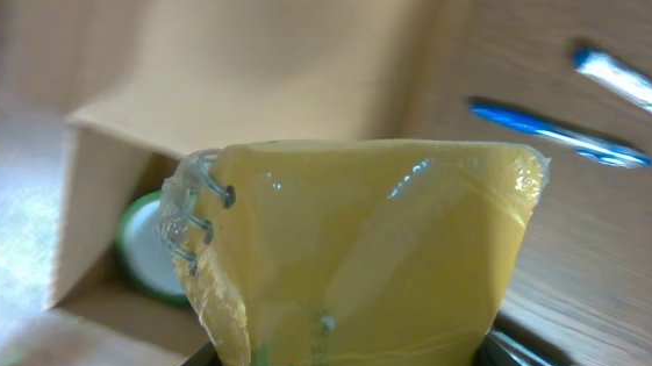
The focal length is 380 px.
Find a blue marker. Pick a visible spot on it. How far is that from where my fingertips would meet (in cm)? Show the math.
Where the fingertips would meet: pixel (352, 346), depth ≈ 9.5 cm
Blue marker: pixel (610, 155), depth ≈ 29.2 cm
Ahead = object depth - fingertip depth = 29.2 - 9.5 = 19.7 cm
Right of the fingertips ≈ 20.1 cm
Down from the fingertips ≈ -7.6 cm
Total distance = √(ahead² + right² + down²) = √(19.7² + 20.1² + (-7.6)²) = 29.2 cm
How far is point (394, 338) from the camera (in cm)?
7.1
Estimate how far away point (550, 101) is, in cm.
29.0
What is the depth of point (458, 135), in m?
0.302
